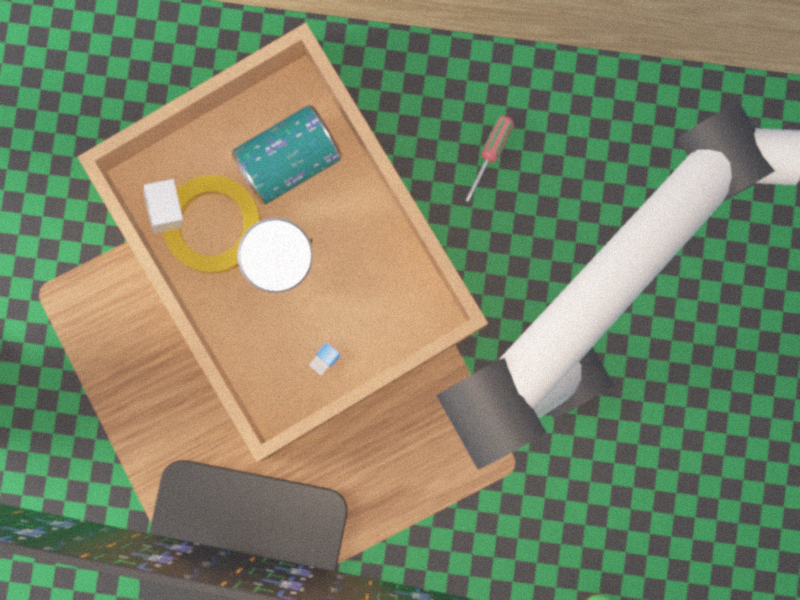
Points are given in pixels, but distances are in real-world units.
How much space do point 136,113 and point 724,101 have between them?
697 millimetres

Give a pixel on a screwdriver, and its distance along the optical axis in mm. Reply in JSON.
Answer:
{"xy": [494, 146], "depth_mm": 1742}

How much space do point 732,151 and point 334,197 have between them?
48.6cm

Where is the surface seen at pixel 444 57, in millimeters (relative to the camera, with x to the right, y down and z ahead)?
(53, -288, 1772)

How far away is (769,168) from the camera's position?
59.07 inches

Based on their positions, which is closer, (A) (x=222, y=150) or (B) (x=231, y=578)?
(B) (x=231, y=578)

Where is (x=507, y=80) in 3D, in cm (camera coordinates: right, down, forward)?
(12.7, -26.0, 176.9)

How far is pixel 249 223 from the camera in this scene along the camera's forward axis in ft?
5.67

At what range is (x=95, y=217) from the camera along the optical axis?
175.8 cm

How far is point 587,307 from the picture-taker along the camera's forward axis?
1414mm

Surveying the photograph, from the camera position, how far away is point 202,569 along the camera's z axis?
4.575ft

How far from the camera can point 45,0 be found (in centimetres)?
178.0

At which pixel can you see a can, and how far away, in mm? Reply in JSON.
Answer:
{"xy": [275, 255], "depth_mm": 1677}

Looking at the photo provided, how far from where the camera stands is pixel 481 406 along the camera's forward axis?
1.35 m

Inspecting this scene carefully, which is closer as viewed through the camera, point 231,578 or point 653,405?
point 231,578

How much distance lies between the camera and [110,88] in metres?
1.77

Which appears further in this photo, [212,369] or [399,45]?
[399,45]

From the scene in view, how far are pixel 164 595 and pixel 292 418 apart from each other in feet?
0.82

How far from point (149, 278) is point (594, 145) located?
0.54 metres
